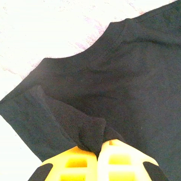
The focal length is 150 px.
**Question:** How distant is the t-shirt near (147,75) from the surface at (87,90)? Give it in inches.
**Answer:** 4.3 inches

**Question:** In this picture, how far from the camera is the surface at (125,20)? Give it in inches.
**Answer:** 10.0 inches

**Question:** Where along the depth axis is the t-shirt near (147,75), counting from the camera? Give it in inches.
**Answer:** 10.2 inches

**Question:** Distance of the surface at (87,90) from the lens? Give it in inches.
**Answer:** 9.5 inches

**Question:** Work out how far the surface at (155,36) is from the camera's viewpoint. Give it in inches.
**Answer:** 10.3 inches

**Question:** please estimate depth for the surface at (18,61)
Give it in inches.
**Answer:** 8.9 inches

**Question:** Estimate, in the real 3D scene, the distance from the surface at (125,20) to the surface at (155,36). Give it in inches.
**Answer:** 2.4 inches

**Question:** Check whether the distance from the camera to the surface at (88,35) is below 6 inches.
**Answer:** no

